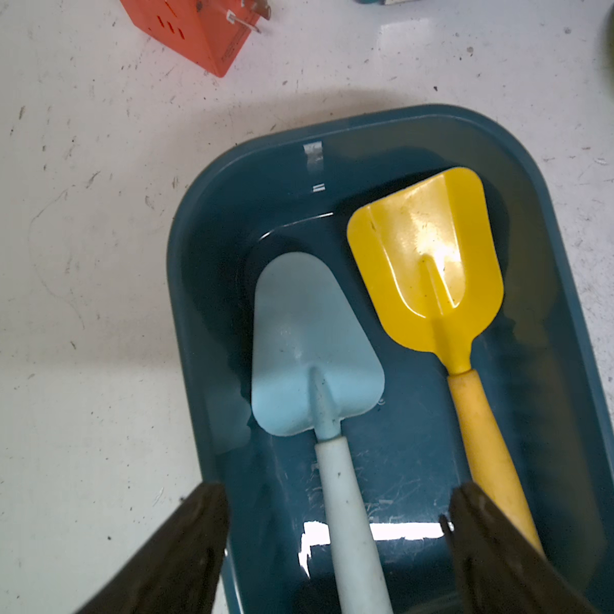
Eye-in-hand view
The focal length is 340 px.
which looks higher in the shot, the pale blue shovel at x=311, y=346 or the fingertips The pale blue shovel at x=311, y=346
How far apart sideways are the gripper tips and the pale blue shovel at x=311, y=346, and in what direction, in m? Left: 0.015 m
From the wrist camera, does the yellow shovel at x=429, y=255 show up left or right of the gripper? Right
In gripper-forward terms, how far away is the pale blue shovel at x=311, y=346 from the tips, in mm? Approx. 93 mm
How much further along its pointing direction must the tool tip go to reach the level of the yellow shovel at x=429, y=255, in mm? Approx. 113 mm
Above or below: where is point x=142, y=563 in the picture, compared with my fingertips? Below
